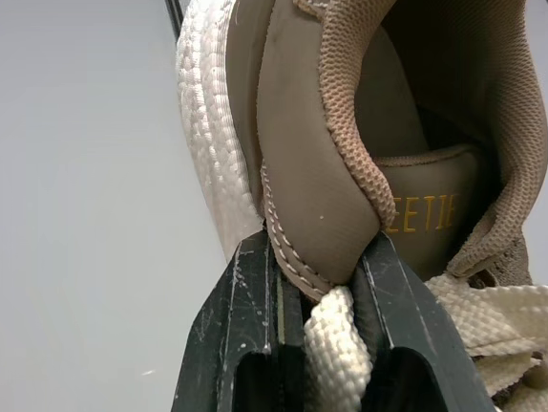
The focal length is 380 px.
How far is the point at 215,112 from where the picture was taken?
0.364 feet

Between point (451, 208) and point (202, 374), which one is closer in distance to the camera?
point (202, 374)

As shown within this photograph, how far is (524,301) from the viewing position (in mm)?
75

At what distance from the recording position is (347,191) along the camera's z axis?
2.56 inches

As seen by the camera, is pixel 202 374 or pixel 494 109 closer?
pixel 202 374

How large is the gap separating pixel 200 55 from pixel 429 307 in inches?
4.02

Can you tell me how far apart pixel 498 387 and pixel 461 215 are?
39 mm

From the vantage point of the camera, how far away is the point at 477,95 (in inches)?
3.85

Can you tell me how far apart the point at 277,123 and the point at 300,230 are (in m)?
0.022

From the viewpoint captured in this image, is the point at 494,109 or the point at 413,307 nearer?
the point at 413,307

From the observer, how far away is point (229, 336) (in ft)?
0.195

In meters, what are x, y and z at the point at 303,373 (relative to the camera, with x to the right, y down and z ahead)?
(0.005, 0.028, 0.063)

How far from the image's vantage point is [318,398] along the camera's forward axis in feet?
0.206

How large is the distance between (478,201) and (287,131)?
0.056 metres

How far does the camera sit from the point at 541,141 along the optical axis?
0.291 ft

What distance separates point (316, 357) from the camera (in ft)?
0.206

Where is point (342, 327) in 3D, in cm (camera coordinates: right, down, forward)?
(1.2, 2.0, 6.3)

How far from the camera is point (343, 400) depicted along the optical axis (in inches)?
2.37

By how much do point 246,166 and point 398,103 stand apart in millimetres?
48

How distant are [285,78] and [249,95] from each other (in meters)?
0.017

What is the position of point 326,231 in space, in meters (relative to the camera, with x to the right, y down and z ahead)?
(0.009, 0.004, 0.067)
